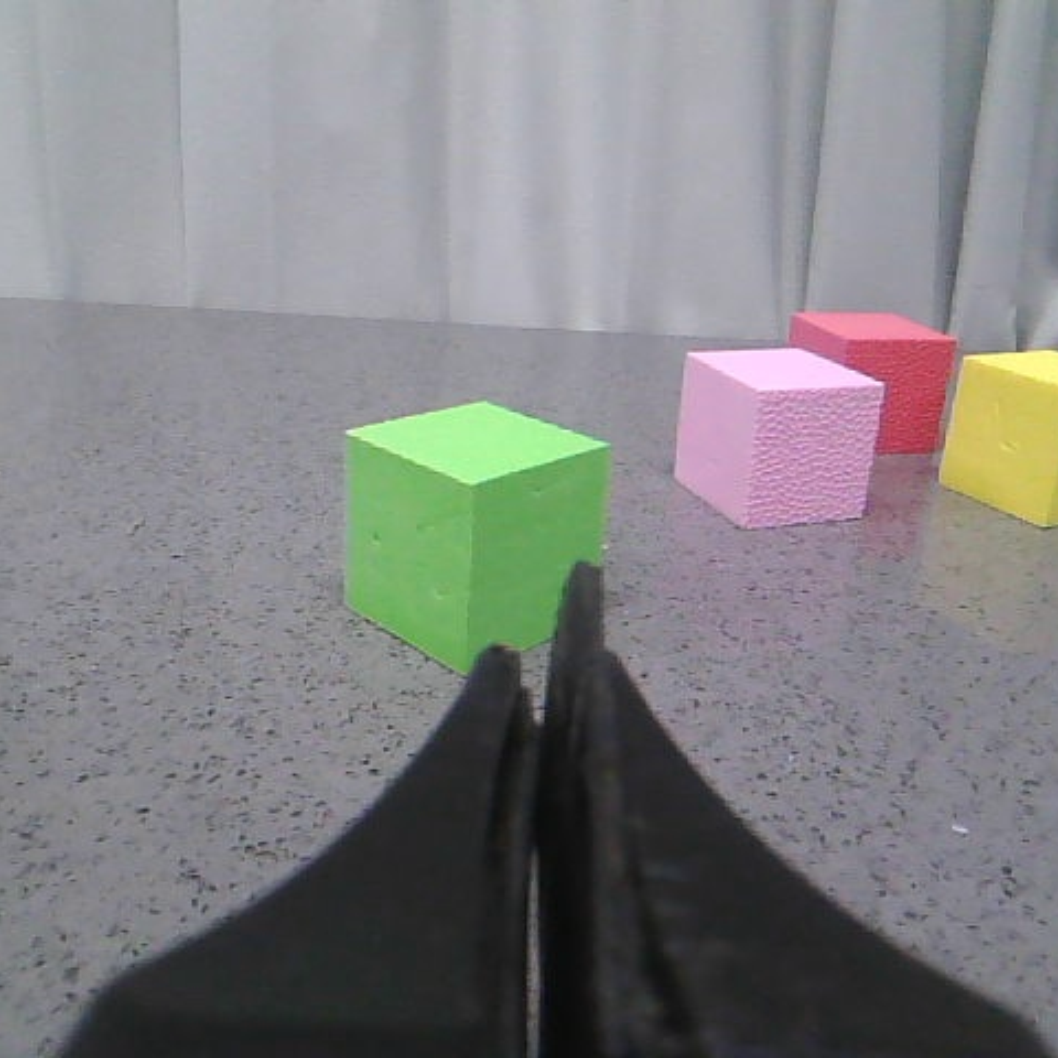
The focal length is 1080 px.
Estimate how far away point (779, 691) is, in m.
0.33
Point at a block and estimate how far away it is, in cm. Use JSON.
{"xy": [477, 501], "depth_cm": 30.3}
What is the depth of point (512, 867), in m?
0.08
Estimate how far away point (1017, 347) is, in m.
0.82
